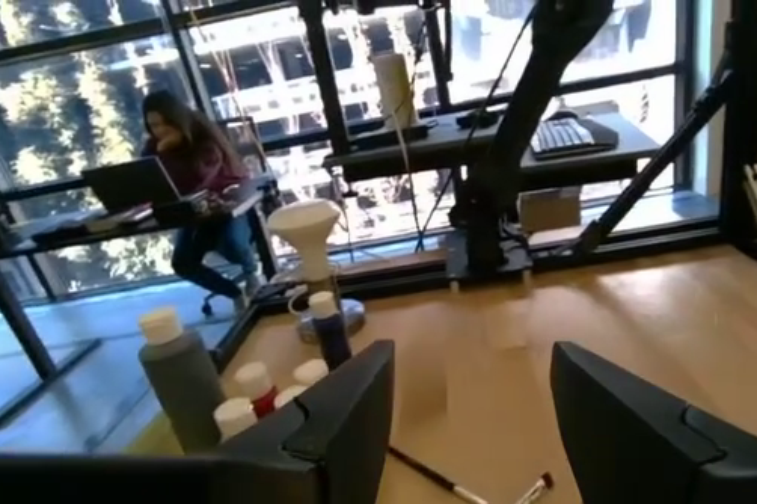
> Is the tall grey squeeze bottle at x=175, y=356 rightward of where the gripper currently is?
nope
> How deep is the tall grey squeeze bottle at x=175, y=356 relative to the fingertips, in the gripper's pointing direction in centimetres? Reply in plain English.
24.6 cm more.
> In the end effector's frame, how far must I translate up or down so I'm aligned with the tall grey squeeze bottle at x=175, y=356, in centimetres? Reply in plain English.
It's 13.8 cm down.
